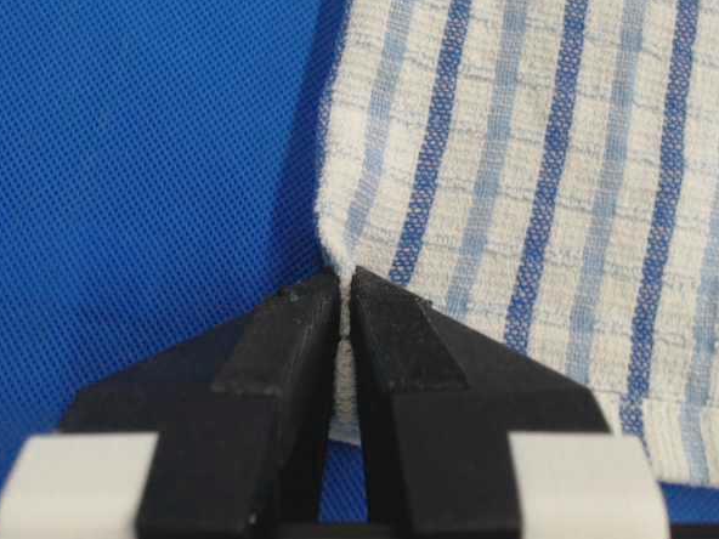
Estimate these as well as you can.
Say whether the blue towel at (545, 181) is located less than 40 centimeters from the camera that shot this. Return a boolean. True
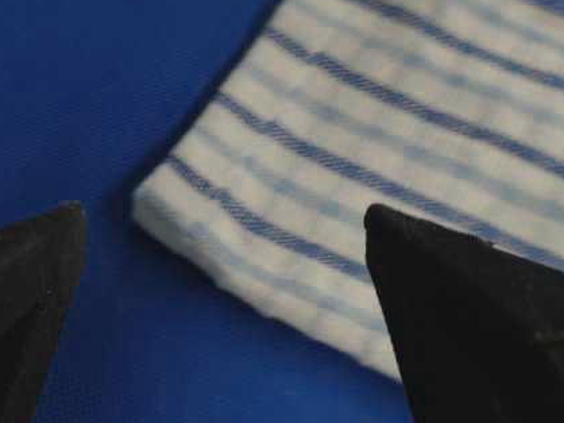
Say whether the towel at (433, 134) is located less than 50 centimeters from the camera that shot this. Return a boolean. True
